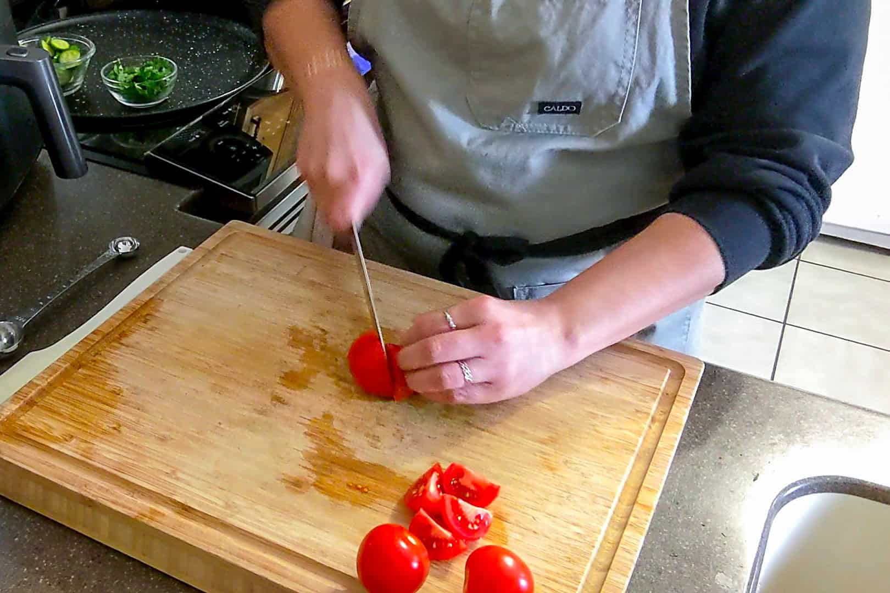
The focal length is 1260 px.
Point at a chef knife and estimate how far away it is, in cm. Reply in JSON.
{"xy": [368, 292], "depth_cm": 104.1}
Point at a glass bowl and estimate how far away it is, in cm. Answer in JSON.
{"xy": [70, 63], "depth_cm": 138.5}
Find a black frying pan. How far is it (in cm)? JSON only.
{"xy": [172, 38], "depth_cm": 154.2}
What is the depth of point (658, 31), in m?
0.993
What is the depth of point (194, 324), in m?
1.055
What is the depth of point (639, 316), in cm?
98.9
